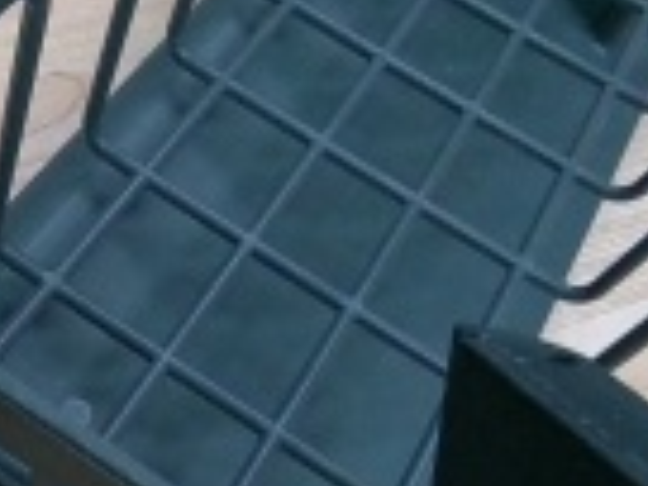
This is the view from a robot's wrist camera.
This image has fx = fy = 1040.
the spot at (78, 69) z-depth = 0.24 metres
the spot at (416, 264) depth from viewpoint = 0.22 metres
the spot at (59, 150) vs the spot at (131, 259) nearer = The spot at (131, 259)
